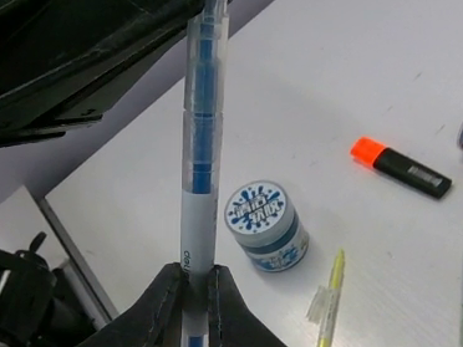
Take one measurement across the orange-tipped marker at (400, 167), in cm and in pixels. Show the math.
True size ≈ 10.6 cm
Opposite edges: (353, 144), (447, 191)
Size in pixels = sqrt((447 - 353)^2 + (191 - 144)^2) = 105 px
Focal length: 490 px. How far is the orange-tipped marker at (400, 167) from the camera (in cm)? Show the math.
Distance from the camera = focal length * true size / size in pixels = 490 * 10.6 / 105 = 49.5 cm
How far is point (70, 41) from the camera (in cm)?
12.9
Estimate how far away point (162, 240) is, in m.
0.569
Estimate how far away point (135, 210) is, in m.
0.617
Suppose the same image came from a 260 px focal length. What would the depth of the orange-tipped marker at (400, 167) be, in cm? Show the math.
Distance from the camera = focal length * true size / size in pixels = 260 * 10.6 / 105 = 26.2 cm
